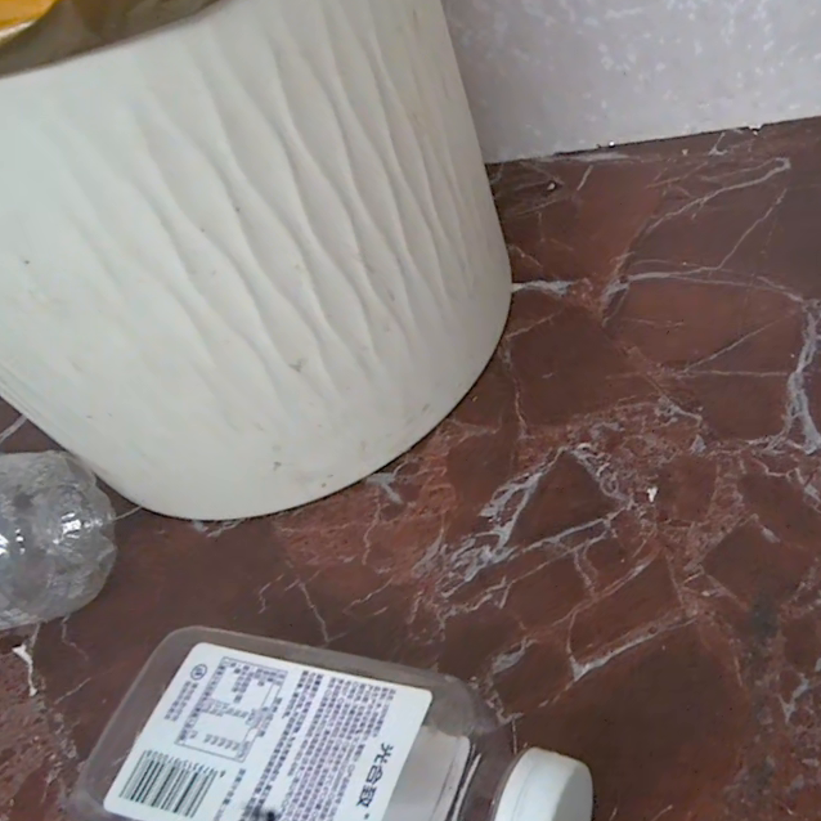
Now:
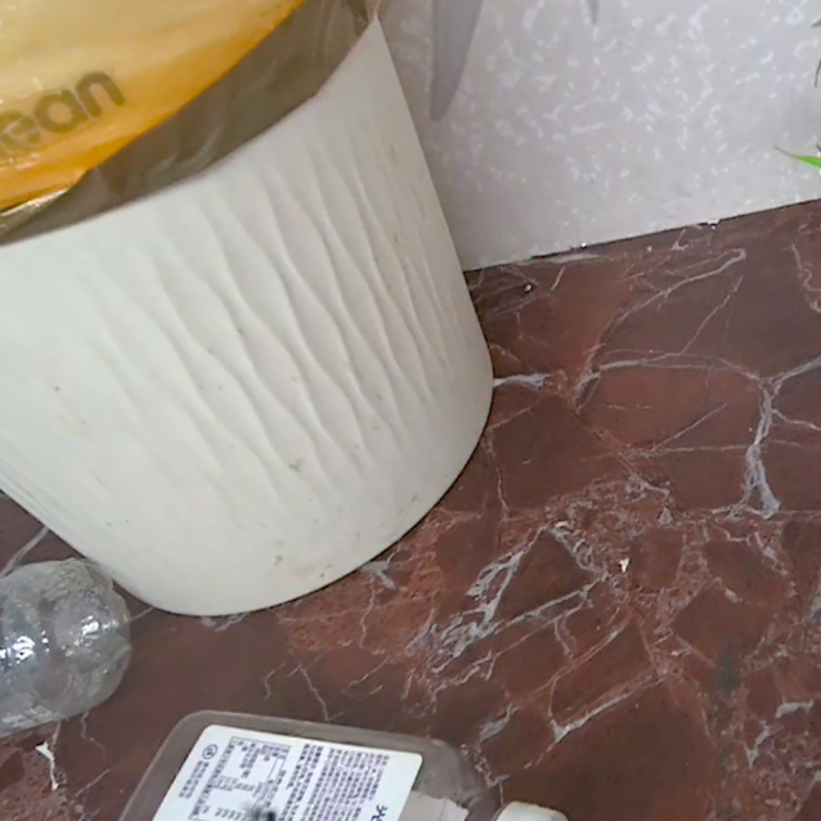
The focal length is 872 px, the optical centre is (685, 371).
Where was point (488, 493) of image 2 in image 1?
[504, 407]
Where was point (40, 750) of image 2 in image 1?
[17, 653]
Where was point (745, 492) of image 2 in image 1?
[786, 423]
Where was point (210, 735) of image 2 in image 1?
[199, 654]
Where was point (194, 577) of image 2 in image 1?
[183, 478]
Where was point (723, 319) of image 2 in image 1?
[765, 234]
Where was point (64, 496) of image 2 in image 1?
[38, 382]
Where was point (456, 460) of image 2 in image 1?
[470, 369]
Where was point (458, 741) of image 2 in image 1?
[469, 675]
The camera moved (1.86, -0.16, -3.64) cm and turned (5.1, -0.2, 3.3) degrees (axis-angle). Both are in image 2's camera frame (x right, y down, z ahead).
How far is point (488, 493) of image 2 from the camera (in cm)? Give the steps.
In image 1: (504, 407)
Lens distortion: small
With the camera's turn undone = (504, 407) rotated by (-5.1, 0.2, -3.3) degrees = (510, 496)
Parallax in x = 510 - 488 = 22 px
Pixels from centre = 510 - 685 = -175 px
Depth = (focal length · move right - pixels from centre · move ahead) / parallax = (872 · 1.86 - (-175) · (-3.64)) / 22 = (1621.92 - 637) / 22 = 984.92 / 22 = 44.8 cm
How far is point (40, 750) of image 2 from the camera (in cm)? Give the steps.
In image 1: (17, 653)
Lens distortion: small, but non-square pixels can throw off triangulation
Depth ≈ 38.2 cm
